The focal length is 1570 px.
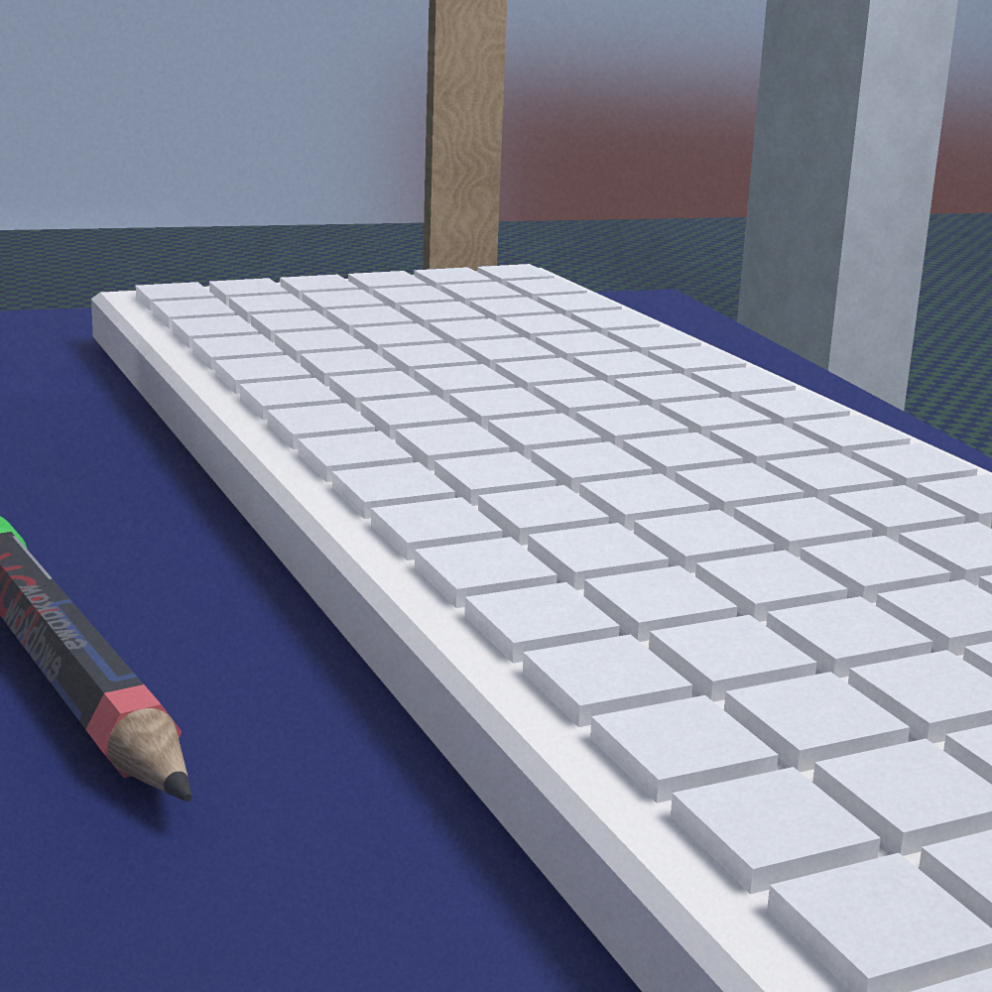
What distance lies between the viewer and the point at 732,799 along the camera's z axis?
0.17 metres

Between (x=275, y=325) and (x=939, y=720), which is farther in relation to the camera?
(x=275, y=325)

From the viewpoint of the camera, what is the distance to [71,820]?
19.5cm

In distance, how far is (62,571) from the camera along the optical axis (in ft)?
0.88

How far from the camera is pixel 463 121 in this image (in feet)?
6.18

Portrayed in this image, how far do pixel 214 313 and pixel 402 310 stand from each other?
46 mm

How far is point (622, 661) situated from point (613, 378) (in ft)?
0.46

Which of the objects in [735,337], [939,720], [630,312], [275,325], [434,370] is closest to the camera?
[939,720]

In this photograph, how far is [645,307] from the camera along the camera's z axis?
47.5 cm

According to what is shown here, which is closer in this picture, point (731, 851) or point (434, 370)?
point (731, 851)

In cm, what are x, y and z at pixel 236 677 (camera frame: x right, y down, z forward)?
(-3.8, 2.7, 23.3)

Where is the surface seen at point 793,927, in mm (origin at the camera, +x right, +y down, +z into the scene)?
(29, 42, 154)

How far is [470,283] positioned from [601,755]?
24.7cm

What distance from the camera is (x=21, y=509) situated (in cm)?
29.5

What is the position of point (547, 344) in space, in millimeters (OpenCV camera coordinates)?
(12, -35, 361)

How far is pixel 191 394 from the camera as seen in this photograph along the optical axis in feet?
1.06

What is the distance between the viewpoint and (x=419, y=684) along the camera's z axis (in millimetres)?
215

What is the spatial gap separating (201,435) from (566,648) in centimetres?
13.0

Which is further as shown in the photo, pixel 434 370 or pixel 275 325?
pixel 275 325

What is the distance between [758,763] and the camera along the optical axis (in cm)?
18.2

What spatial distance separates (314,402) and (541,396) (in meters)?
0.05

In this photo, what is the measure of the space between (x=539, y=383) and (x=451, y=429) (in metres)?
0.04

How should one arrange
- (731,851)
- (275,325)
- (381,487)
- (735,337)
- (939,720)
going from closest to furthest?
(731,851)
(939,720)
(381,487)
(275,325)
(735,337)
